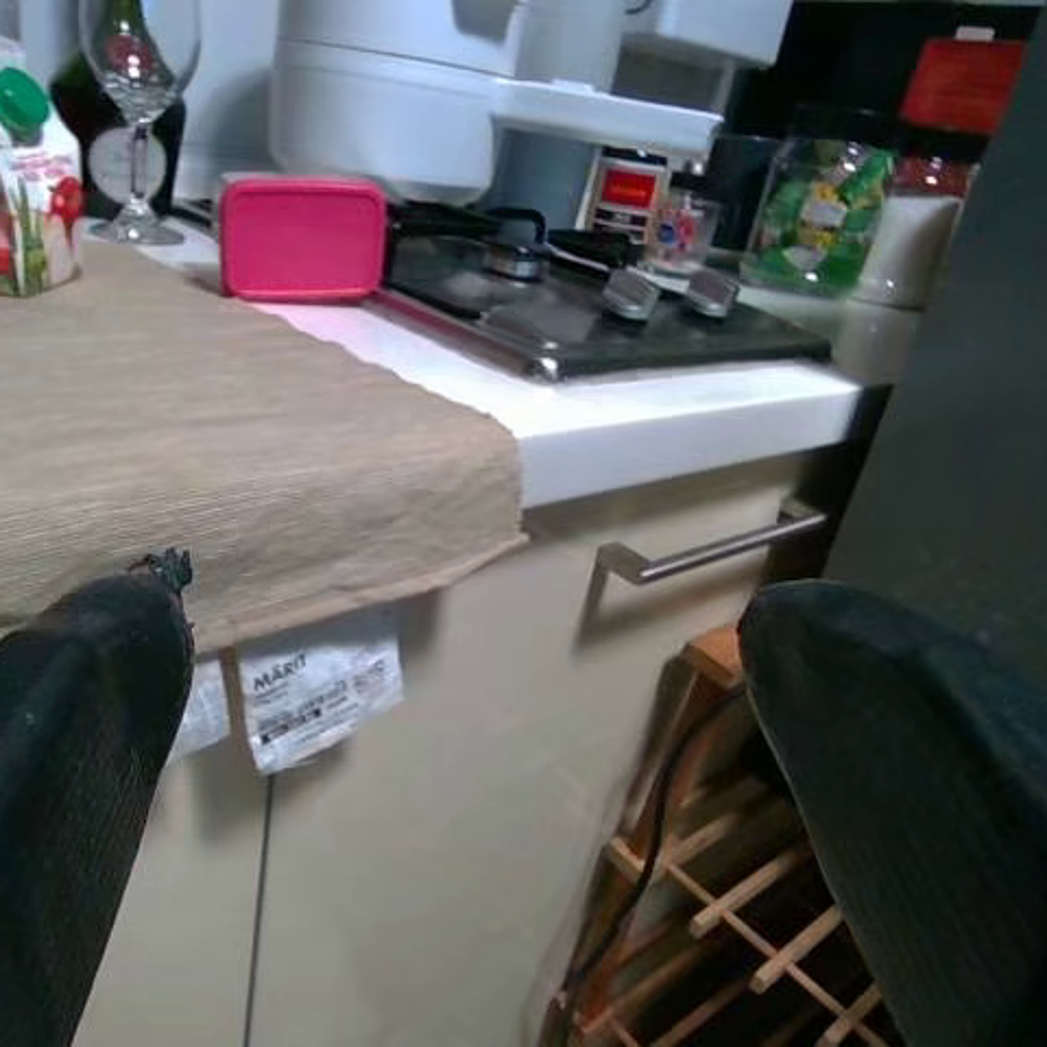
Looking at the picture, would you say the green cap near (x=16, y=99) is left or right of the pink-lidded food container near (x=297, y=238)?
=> left
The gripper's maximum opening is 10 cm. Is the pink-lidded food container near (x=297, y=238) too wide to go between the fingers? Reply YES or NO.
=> NO
